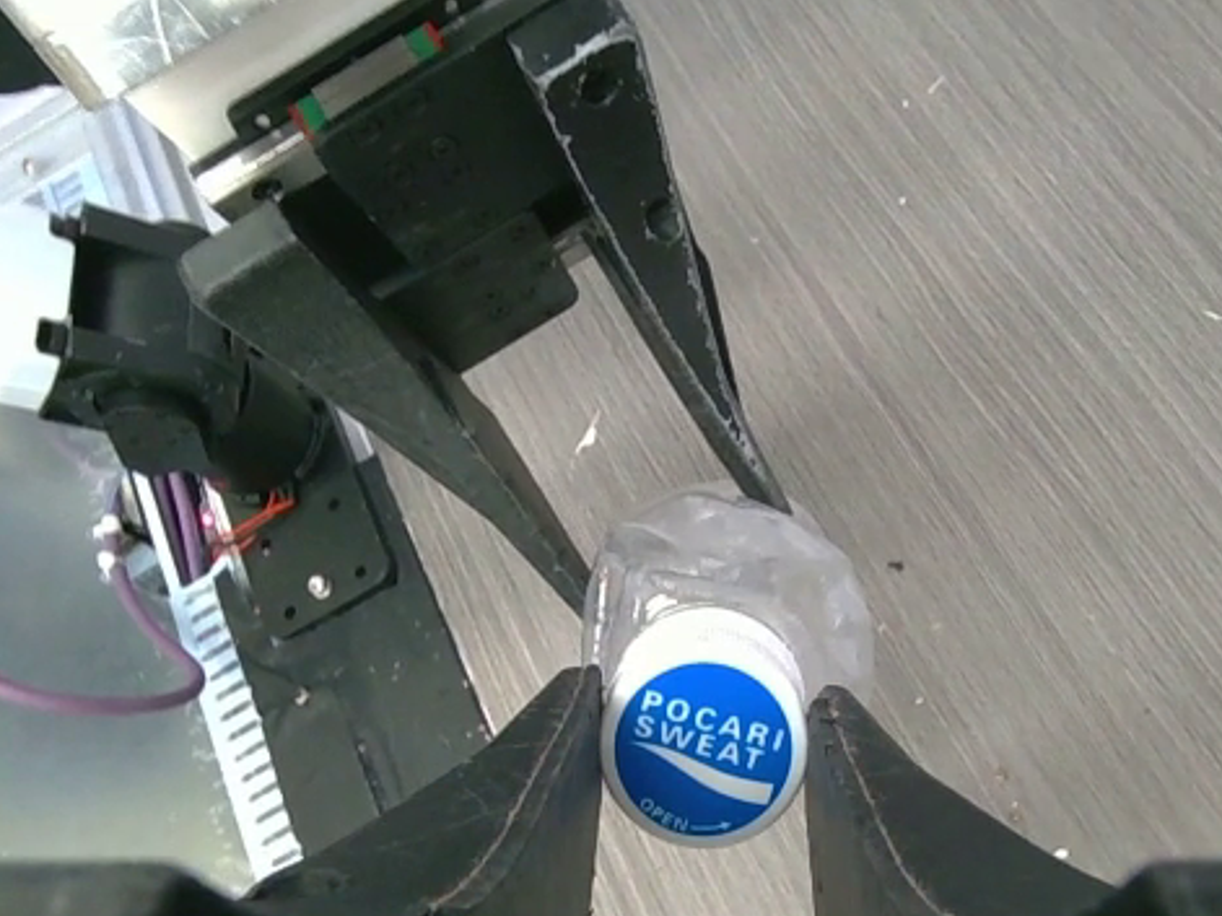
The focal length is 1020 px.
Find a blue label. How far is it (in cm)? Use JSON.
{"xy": [704, 738], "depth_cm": 13.7}
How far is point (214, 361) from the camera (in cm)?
40.7
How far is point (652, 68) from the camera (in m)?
0.54
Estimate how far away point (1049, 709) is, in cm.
40.9
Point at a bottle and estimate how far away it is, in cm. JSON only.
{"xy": [727, 613], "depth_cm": 14.5}
